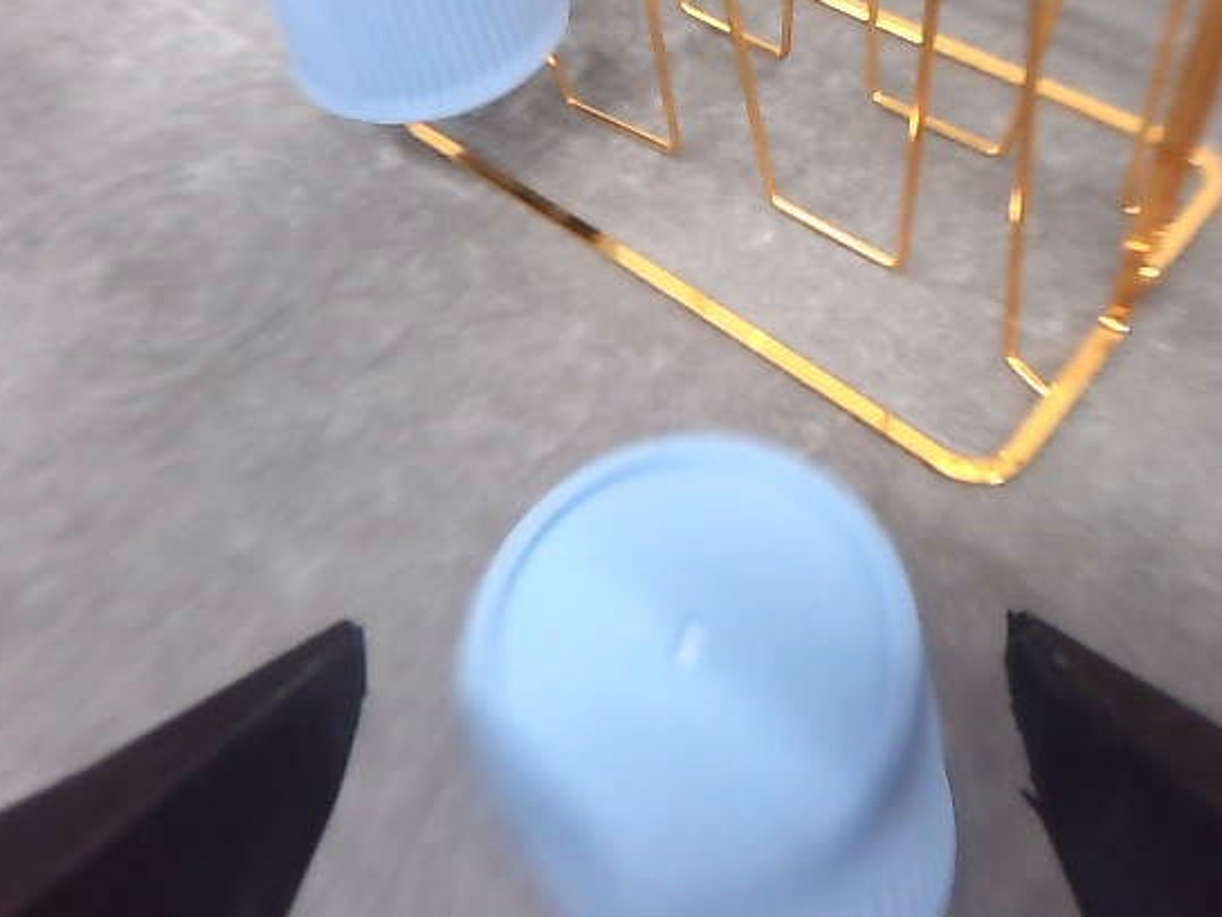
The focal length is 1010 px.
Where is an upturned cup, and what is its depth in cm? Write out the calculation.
Location: (701, 693)
Edge pixels: (457, 691), (931, 691)
Size in the image = 931 - 457 = 474 px
True size: about 5.8 cm
Distance from the camera = focal length * true size / size in the image = 1010 * 5.8 / 474 = 12.4 cm
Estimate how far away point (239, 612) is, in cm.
25.3
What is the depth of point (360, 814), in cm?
22.3
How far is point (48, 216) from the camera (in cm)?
33.9
